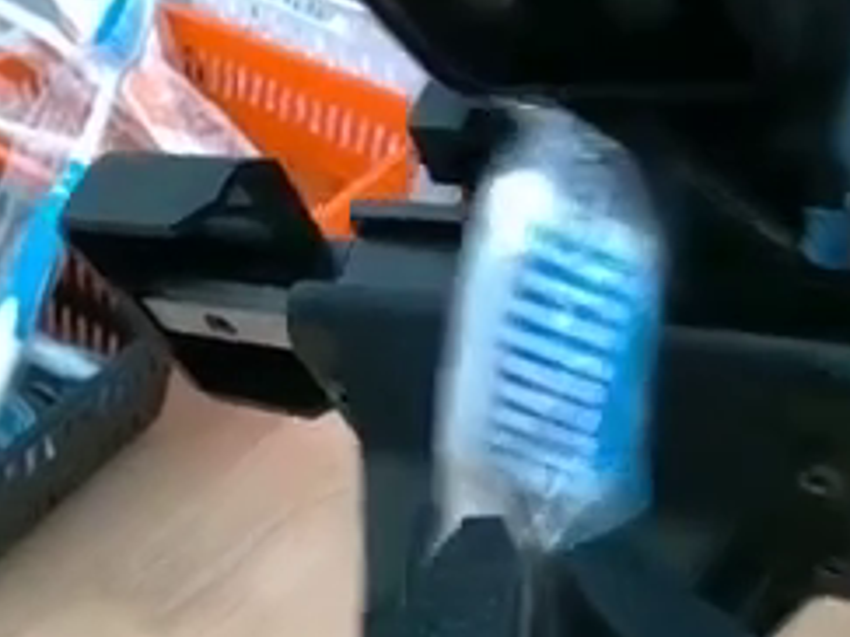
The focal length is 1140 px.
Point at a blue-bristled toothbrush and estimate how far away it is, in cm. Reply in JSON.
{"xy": [554, 365], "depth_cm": 12.6}
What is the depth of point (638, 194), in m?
0.13
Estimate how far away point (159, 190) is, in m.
0.17
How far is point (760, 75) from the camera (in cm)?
12.1
